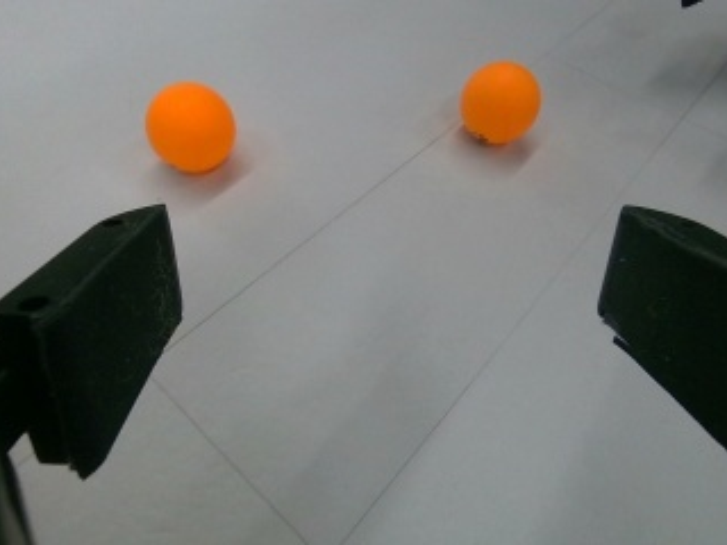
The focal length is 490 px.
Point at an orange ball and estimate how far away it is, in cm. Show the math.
Location: (189, 121)
Edge pixels: (162, 155), (219, 98)
Size in the image = √((219 - 162)² + (155 - 98)²) = 81 px
Physical size ≈ 3.6 cm
Depth = focal length × physical size / size in the image = 490 × 3.6 / 81 = 21.8 cm
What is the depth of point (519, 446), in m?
0.17
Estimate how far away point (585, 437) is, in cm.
17.4
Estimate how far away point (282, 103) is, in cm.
27.6
